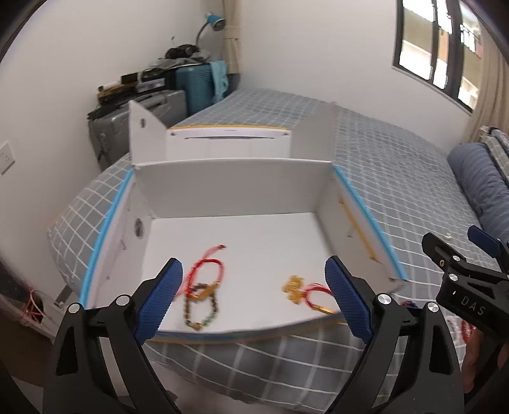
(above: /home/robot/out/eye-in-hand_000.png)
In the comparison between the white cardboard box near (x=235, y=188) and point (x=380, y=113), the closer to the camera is the white cardboard box near (x=235, y=188).
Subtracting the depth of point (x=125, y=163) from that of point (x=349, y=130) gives thirty-six centimetres.
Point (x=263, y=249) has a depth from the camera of thirty-two centimetres.
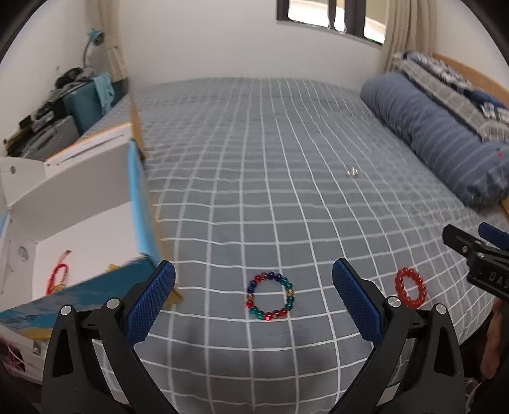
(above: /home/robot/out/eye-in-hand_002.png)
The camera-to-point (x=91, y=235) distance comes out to twenty-seven centimetres.
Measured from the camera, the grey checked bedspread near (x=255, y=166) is forty-two centimetres away.
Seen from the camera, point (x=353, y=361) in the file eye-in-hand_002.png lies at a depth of sixteen centimetres.
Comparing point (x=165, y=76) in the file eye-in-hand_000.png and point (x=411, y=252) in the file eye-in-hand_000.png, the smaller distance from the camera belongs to point (x=411, y=252) in the file eye-in-hand_000.png.
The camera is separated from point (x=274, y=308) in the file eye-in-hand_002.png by twenty-two centimetres.
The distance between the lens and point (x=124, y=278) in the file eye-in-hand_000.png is twenty-one centimetres.
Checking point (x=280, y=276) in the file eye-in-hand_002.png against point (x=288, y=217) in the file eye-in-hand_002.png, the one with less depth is point (x=280, y=276) in the file eye-in-hand_002.png.
